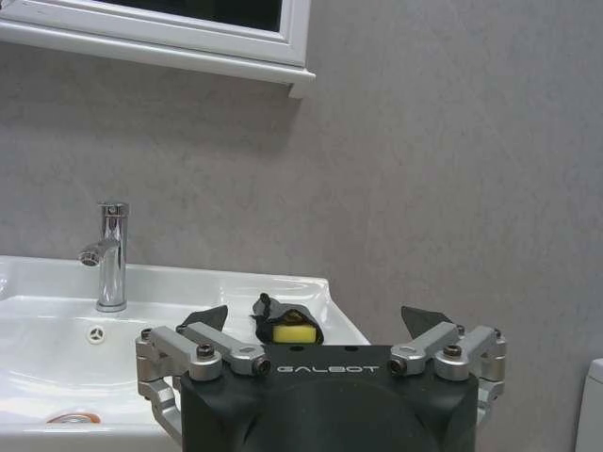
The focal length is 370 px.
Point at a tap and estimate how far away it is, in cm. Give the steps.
Location: (111, 301)
Endpoints: (101, 311), (104, 202)
Apparent size = sqrt((104 - 101)^2 + (311 - 202)^2) = 109 px
Physical size ≈ 19.2 cm
Distance = focal length * physical size / apparent size = 370 * 19.2 / 109 = 65.2 cm
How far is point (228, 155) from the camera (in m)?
0.727
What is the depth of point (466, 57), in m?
0.775
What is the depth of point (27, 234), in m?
0.685
